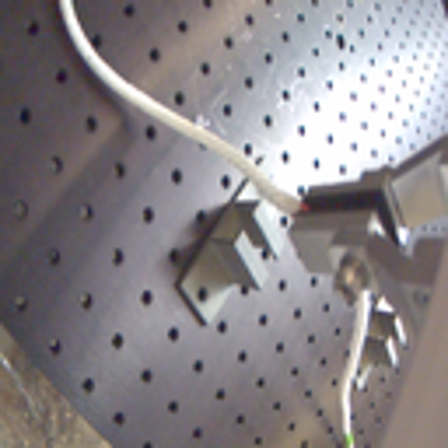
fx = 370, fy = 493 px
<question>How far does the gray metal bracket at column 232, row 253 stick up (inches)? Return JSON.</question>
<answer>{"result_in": 1.2}</answer>
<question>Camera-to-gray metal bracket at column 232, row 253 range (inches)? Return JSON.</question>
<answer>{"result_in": 8.2}</answer>
